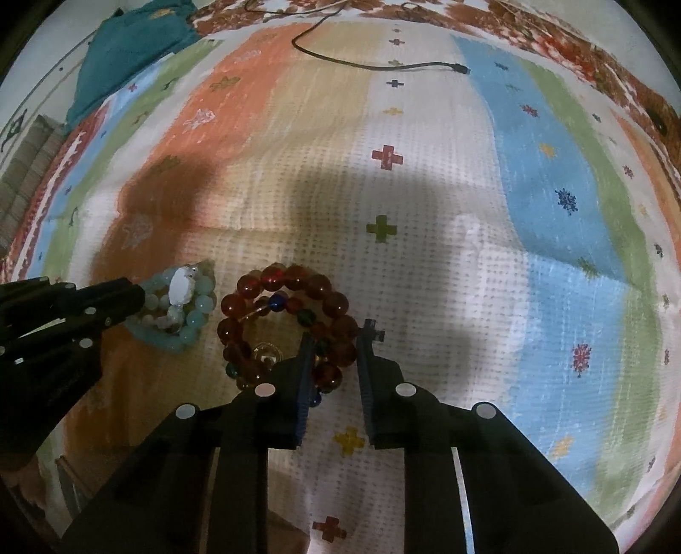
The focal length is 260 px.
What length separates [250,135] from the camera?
0.179 metres

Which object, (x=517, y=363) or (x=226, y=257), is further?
(x=226, y=257)

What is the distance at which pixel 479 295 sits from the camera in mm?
121

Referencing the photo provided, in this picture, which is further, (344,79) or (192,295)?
(344,79)

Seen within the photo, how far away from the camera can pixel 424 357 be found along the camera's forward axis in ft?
0.390

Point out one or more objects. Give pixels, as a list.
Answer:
- dark red glass-bead bracelet [290,324]

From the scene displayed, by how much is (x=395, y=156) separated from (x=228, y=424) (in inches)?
6.63

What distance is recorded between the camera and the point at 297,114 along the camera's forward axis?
0.598ft

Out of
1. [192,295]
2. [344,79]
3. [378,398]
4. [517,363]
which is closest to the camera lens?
[378,398]

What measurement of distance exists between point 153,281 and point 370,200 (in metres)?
0.152

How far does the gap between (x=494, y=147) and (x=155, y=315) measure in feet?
0.881

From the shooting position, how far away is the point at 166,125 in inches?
8.00

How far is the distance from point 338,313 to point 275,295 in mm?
36

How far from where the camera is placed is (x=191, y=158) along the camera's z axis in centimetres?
17.8

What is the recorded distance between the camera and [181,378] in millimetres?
128

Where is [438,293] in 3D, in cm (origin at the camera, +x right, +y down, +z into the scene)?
(5.0, 0.8, 12.6)

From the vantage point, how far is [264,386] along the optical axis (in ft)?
0.258

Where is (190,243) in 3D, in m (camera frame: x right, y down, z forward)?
(-0.099, -0.023, 0.153)
